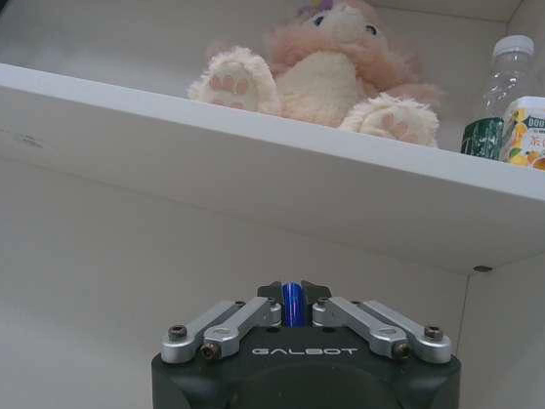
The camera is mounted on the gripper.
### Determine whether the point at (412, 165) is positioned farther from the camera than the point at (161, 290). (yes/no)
no

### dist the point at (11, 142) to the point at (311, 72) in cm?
The direct distance between the point at (11, 142) and the point at (311, 72) works out to 34.4 centimetres.

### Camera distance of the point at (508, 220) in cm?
The point at (508, 220) appears at a camera distance of 23.8 centimetres.

